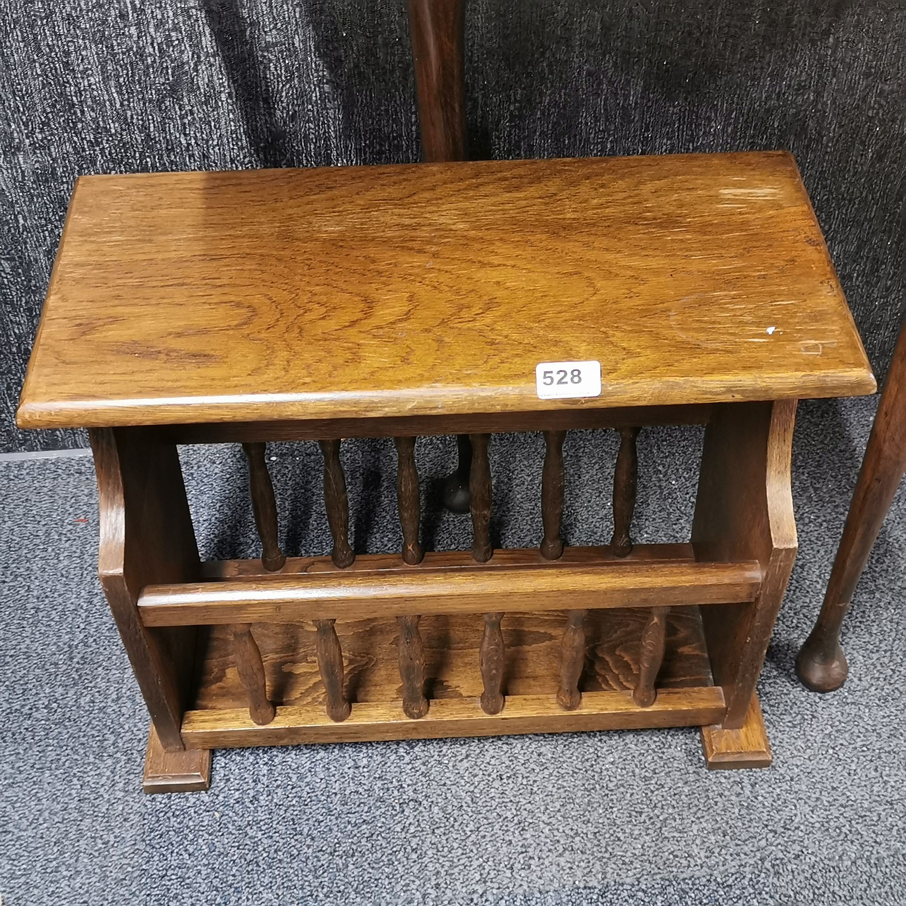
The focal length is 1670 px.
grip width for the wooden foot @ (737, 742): 0.05 metres.
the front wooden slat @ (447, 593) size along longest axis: 0.43 metres.
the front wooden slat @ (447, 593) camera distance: 1.16 metres.
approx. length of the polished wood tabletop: 0.52 metres.
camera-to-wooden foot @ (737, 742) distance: 1.29 metres.
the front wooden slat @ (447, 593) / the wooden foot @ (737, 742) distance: 0.29 metres.
